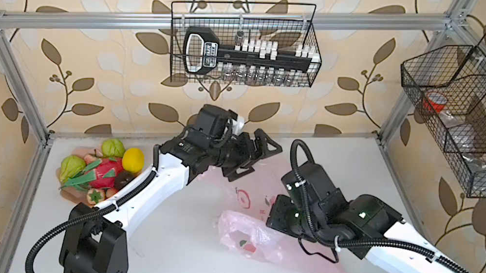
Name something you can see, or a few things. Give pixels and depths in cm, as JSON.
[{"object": "green fruit", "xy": [71, 164], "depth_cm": 103.9}, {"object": "black socket tool set", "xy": [252, 59], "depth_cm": 84.5}, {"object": "red capped plastic bottle", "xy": [437, 104], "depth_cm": 82.0}]
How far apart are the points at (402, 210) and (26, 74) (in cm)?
118.8
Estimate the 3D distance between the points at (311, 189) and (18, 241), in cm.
81.8
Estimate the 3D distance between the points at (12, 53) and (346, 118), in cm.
105.2
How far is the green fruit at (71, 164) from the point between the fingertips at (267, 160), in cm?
56.2
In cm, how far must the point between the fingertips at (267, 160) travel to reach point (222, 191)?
19.8
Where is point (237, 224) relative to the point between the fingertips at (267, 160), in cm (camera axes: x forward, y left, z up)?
-13.7, 8.6, -13.0
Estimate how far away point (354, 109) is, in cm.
118.3
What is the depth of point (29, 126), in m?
1.207
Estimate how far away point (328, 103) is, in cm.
115.5
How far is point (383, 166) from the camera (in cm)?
115.7
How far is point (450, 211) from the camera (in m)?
0.965
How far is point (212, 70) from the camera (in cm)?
89.9
